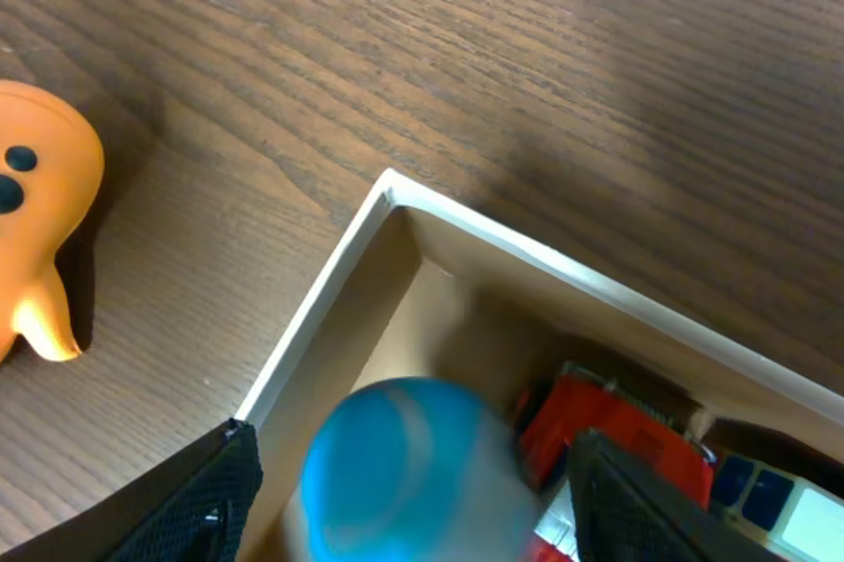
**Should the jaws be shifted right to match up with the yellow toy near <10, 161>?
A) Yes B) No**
B

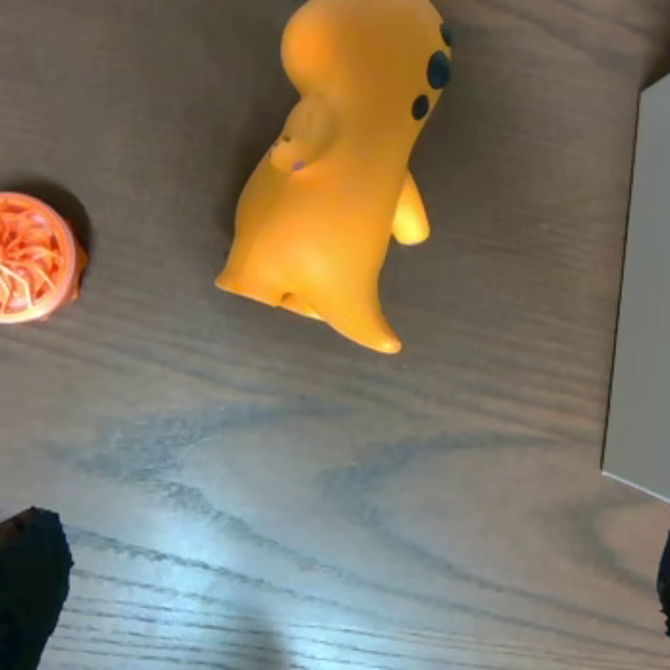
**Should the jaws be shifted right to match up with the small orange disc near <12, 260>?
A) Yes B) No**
B

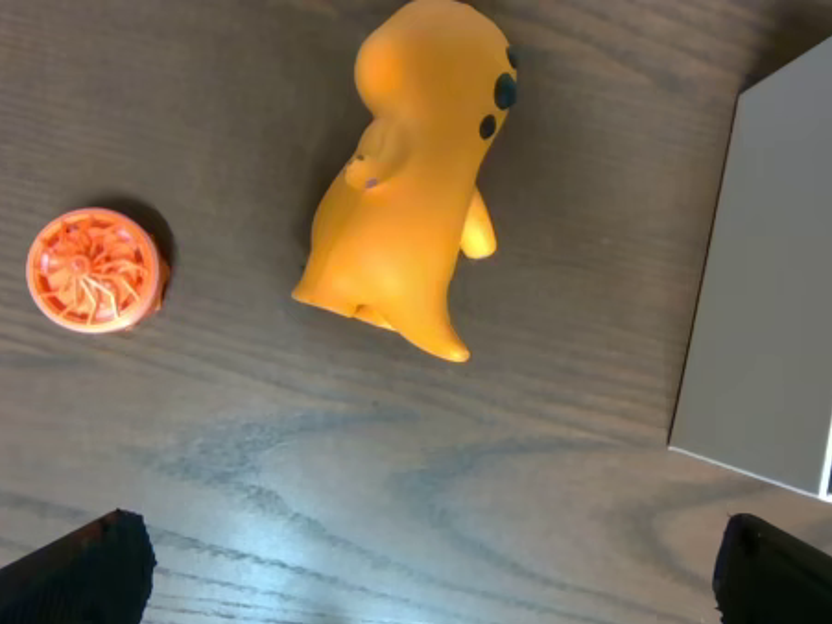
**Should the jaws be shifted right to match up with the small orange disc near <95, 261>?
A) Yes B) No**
B

